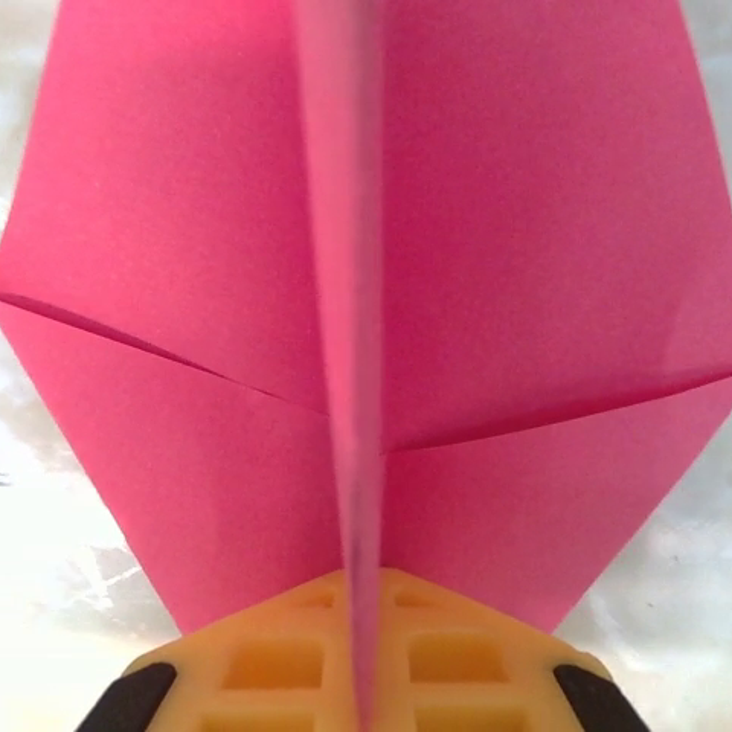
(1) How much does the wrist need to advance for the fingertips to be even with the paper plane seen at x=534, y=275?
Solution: 0.4 in
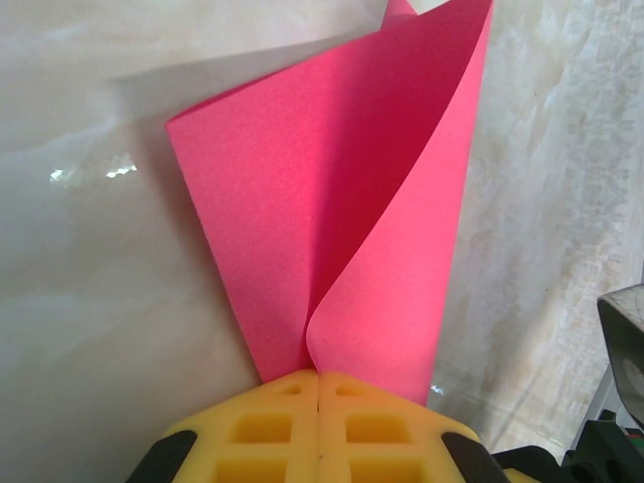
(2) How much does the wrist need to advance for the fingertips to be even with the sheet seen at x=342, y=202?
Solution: 0.4 in
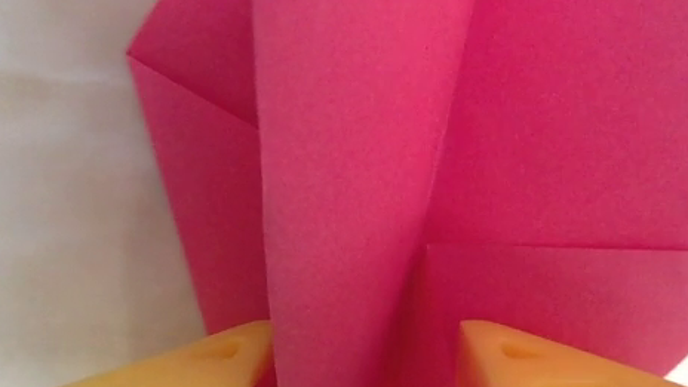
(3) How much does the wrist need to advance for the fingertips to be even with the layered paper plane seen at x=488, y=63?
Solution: 1.0 in
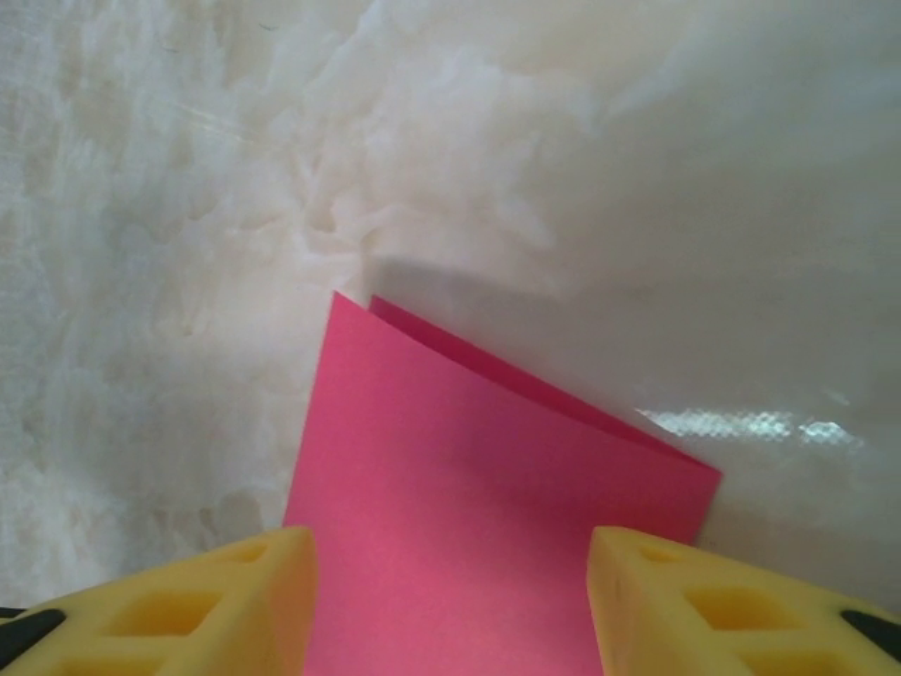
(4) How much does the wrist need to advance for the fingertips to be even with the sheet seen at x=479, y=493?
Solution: 1.1 in
